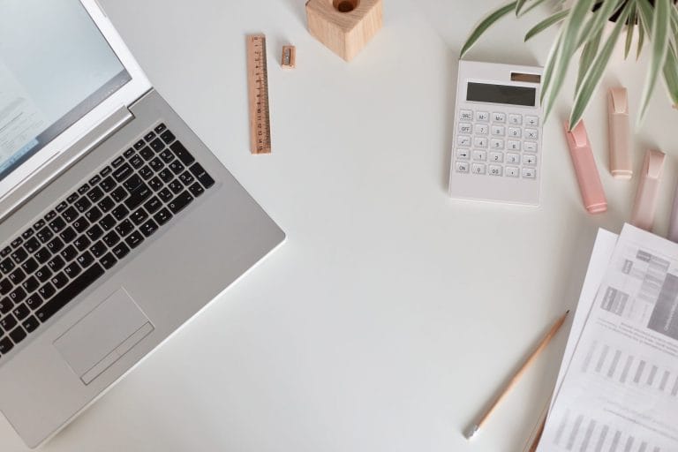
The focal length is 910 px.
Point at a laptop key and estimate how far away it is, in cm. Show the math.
Pixel: (70, 292)
Edge pixels: (38, 319), (101, 267)
Size in the image = √((101 - 38)² + (319 - 267)²) = 82 px
Real size ≈ 9.6 cm
Depth = focal length · real size / size in the image = 910 · 9.6 / 82 = 106.5 cm
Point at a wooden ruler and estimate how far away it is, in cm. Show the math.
Pixel: (258, 95)
Edge pixels: (255, 34), (261, 153)
Size in the image = √((261 - 255)² + (153 - 34)²) = 119 px
Real size ≈ 14.9 cm
Depth = focal length · real size / size in the image = 910 · 14.9 / 119 = 113.9 cm
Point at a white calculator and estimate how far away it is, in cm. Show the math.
Pixel: (497, 133)
Edge pixels: (495, 200), (499, 64)
Size in the image = √((499 - 495)² + (200 - 64)²) = 136 px
Real size ≈ 16.4 cm
Depth = focal length · real size / size in the image = 910 · 16.4 / 136 = 109.7 cm
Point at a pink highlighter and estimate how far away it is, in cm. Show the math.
Pixel: (585, 169)
Edge pixels: (567, 122), (598, 213)
Size in the image = √((598 - 567)² + (213 - 122)²) = 96 px
Real size ≈ 11.4 cm
Depth = focal length · real size / size in the image = 910 · 11.4 / 96 = 108.1 cm
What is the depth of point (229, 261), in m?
1.073
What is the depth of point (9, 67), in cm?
98.0
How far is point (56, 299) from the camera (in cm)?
106.2
